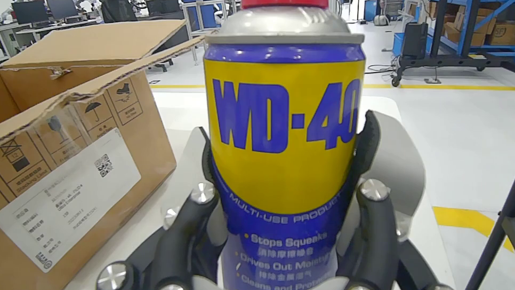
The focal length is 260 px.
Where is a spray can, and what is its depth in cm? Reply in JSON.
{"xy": [284, 65], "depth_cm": 7.5}
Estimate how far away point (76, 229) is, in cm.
23.9
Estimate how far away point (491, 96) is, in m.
1.845
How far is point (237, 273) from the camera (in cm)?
11.0
